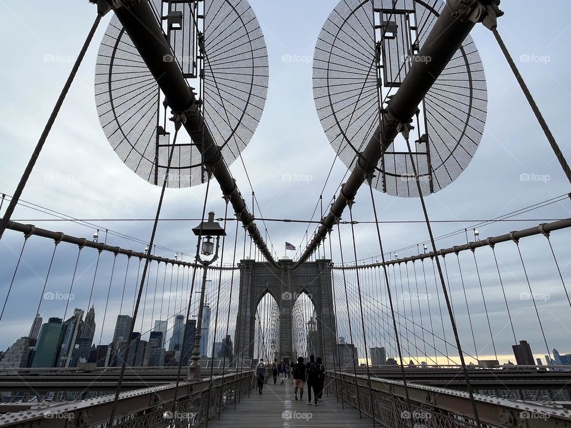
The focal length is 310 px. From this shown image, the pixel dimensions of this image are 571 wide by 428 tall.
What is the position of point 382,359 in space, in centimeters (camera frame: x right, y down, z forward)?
(820, 1239, 2633)

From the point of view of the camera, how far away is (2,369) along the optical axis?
432 inches

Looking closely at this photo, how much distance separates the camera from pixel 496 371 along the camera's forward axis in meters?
15.4

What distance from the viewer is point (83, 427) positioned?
9.14 ft

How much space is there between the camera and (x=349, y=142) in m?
6.45

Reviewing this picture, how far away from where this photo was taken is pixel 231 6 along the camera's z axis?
19.4 ft

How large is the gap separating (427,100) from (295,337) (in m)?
38.6

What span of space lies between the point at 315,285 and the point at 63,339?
31.3 metres

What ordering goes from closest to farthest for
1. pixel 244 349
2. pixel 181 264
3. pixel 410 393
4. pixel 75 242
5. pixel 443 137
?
pixel 410 393
pixel 443 137
pixel 75 242
pixel 181 264
pixel 244 349

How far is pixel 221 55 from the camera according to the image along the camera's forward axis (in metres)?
6.05

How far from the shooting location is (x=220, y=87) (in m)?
6.28

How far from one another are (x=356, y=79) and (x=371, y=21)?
1.07 metres

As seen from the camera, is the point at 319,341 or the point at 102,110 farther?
the point at 319,341

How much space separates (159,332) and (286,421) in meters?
19.3

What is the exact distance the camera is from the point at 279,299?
41750 mm

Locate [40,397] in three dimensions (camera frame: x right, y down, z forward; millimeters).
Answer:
(-6218, 4651, 7867)

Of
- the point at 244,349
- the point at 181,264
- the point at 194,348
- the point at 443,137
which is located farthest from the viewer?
the point at 244,349

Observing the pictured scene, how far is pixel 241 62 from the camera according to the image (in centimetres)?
636

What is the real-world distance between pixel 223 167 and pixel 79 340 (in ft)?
69.0

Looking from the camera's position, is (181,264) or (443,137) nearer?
(443,137)

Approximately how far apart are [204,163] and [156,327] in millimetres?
17697

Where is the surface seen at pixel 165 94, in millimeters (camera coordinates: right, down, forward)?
(-1698, -1698, 4398)

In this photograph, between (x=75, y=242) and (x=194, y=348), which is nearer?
(x=194, y=348)
